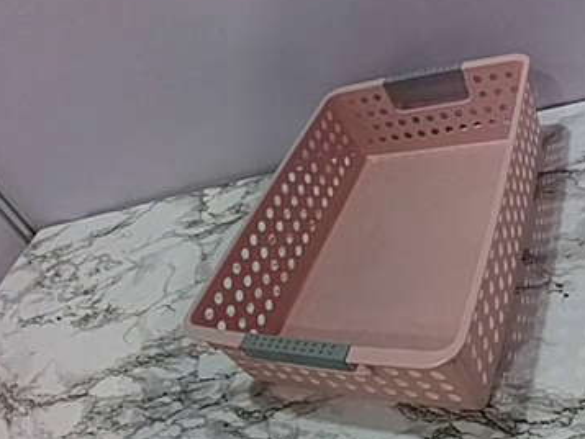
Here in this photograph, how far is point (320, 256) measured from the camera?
50.4cm

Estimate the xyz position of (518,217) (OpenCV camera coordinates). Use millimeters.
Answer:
(156, 0, 366)

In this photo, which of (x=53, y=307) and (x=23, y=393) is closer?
(x=23, y=393)

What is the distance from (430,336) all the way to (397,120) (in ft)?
0.76

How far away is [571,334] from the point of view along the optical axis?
1.051ft

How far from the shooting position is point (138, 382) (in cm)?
50.4

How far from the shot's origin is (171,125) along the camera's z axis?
0.67m

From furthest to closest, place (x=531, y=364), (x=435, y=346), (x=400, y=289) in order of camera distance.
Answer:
(x=400, y=289) → (x=435, y=346) → (x=531, y=364)

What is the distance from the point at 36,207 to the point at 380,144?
0.65 metres

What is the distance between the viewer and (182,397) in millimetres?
460

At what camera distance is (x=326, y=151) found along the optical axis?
530mm

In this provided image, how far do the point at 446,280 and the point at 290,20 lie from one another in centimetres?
28.7

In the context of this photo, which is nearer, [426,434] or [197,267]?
[426,434]

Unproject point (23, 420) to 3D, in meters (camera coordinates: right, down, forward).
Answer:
(-0.301, 0.225, 0.550)

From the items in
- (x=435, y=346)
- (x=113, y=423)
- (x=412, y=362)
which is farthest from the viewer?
(x=113, y=423)

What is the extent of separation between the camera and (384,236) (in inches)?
18.86

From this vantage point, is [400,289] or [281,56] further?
[281,56]

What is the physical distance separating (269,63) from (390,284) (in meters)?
0.27

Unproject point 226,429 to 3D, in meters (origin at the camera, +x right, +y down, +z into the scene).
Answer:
(-0.052, 0.162, 0.410)

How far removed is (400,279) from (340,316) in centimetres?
5.6

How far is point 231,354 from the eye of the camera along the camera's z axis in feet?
1.31

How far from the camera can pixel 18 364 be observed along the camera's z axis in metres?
0.64

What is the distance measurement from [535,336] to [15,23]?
0.67 metres
